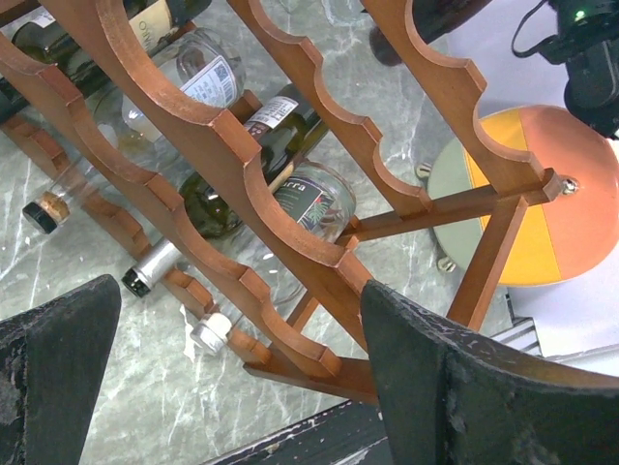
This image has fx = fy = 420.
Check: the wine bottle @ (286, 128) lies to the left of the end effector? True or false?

False

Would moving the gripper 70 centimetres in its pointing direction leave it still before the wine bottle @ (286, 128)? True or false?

False

